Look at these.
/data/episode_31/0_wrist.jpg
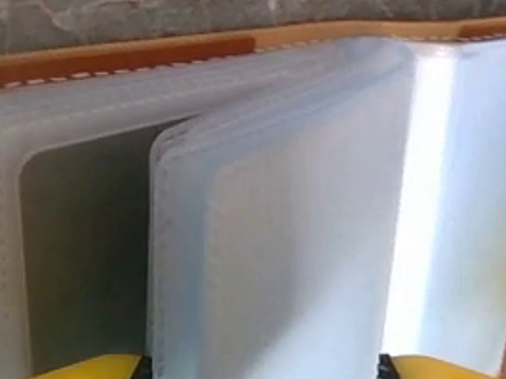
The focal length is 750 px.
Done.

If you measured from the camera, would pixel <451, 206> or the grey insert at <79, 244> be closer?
The grey insert at <79, 244>.
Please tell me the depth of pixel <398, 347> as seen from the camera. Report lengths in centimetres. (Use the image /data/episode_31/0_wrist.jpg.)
Approximately 14.0 cm.
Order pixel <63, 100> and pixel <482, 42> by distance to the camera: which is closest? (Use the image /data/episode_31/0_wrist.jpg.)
Pixel <63, 100>.
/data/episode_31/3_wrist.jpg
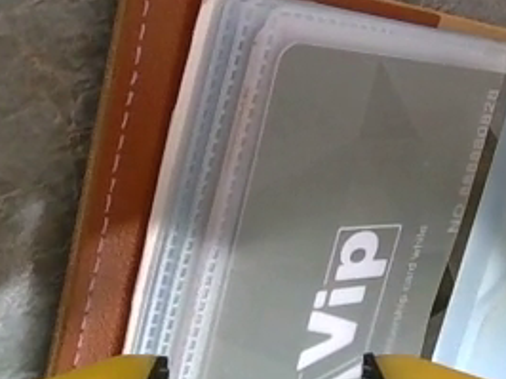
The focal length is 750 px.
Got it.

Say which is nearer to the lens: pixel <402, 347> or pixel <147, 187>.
Pixel <147, 187>.
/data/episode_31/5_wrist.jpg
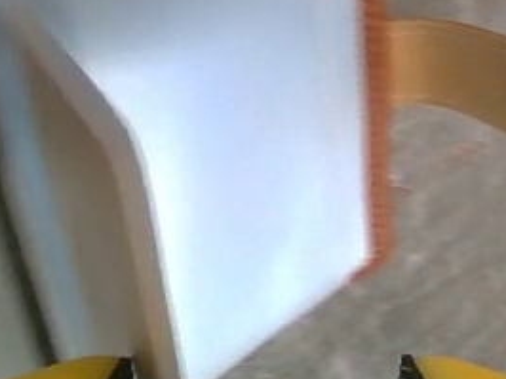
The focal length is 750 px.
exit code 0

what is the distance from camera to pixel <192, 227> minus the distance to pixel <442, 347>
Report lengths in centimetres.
Approximately -10.3 cm.
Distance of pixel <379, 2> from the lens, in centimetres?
Approximately 16.2 cm.
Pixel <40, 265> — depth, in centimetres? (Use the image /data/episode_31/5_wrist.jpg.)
Approximately 12.8 cm.
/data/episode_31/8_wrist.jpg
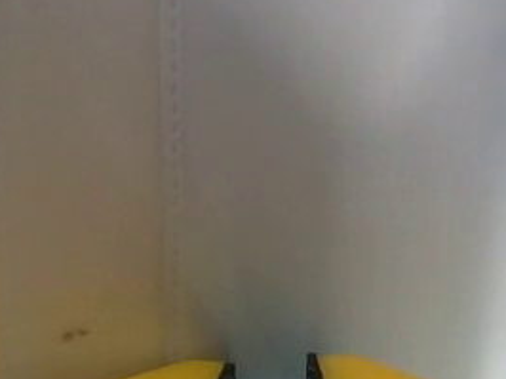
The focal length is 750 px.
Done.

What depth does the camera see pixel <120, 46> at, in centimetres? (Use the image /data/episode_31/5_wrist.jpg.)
Approximately 11.9 cm.
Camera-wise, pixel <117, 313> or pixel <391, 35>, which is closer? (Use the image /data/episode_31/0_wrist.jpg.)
Pixel <117, 313>.
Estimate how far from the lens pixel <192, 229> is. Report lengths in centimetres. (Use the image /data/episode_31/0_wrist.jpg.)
Approximately 8.9 cm.
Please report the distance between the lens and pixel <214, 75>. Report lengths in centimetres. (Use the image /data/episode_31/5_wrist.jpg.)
Approximately 13.2 cm.
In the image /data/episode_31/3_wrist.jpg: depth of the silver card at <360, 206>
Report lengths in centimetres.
Approximately 12.1 cm.
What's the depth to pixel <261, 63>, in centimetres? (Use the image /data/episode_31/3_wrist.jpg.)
Approximately 10.0 cm.
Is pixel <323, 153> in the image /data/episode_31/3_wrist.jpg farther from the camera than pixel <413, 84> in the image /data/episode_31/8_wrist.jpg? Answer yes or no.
Yes.
